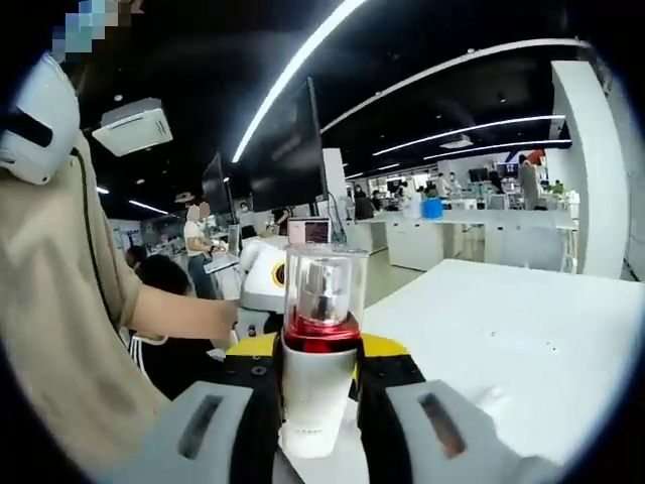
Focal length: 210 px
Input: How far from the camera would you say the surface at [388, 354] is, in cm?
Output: 8.0 cm
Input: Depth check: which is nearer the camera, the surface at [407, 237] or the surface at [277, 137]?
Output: the surface at [277, 137]
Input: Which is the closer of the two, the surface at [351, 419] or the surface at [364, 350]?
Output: the surface at [364, 350]
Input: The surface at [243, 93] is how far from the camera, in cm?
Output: 197.1 cm
